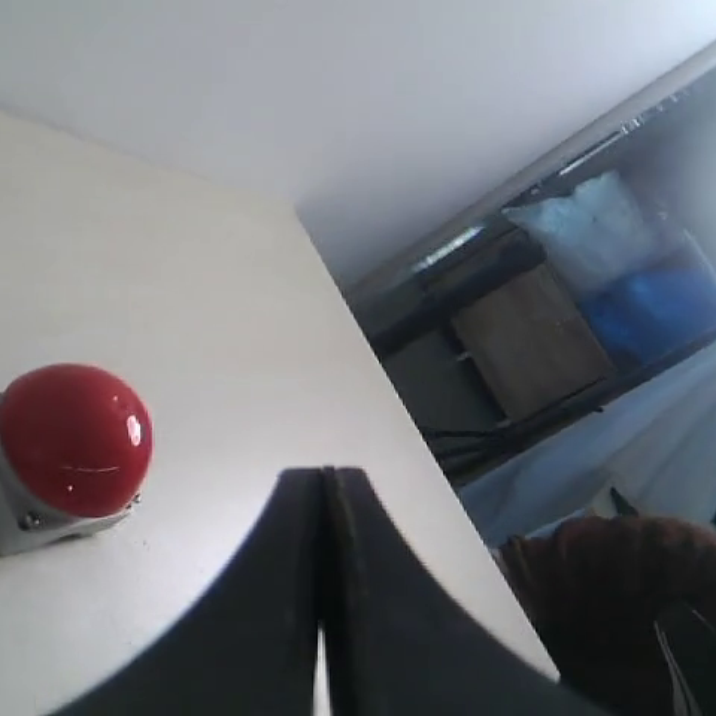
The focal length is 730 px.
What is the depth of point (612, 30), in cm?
102.1
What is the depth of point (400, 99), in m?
0.911
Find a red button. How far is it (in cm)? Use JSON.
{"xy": [75, 431], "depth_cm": 37.6}
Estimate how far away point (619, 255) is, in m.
3.633
